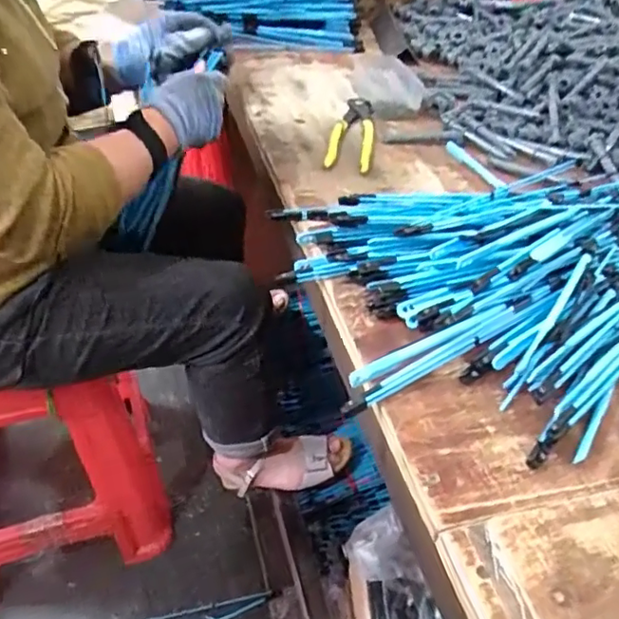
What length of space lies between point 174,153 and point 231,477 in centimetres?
56.2

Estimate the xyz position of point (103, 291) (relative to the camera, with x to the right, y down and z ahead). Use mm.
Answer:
(-241, -21, 690)

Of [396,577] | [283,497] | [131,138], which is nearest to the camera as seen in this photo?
[131,138]

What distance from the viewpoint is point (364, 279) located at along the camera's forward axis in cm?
48.8

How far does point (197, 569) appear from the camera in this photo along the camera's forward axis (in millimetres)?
1151

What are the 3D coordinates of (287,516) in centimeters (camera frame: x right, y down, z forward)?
(-4.1, 38.3, 109.0)

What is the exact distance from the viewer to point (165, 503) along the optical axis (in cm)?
114.5

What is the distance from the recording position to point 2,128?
18.70 inches

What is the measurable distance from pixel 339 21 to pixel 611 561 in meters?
0.86

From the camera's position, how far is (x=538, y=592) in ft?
1.04

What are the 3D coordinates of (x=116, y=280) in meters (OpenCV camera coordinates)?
(-0.230, -0.035, 0.704)

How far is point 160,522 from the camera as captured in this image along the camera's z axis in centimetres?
114.2

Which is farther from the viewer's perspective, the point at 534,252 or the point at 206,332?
the point at 206,332

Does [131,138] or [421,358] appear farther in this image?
[131,138]

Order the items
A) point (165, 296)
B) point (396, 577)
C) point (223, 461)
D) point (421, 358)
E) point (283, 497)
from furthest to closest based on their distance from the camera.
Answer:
1. point (283, 497)
2. point (223, 461)
3. point (396, 577)
4. point (165, 296)
5. point (421, 358)

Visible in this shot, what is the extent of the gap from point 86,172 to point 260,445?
498 millimetres

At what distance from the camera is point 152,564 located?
3.739 ft

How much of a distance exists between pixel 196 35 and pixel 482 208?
0.43 m

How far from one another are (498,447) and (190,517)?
3.011ft

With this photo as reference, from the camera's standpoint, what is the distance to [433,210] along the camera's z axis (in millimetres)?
522

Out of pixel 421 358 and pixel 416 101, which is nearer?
pixel 421 358

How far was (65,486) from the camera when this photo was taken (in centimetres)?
123.8

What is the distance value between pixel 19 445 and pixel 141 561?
14.69 inches
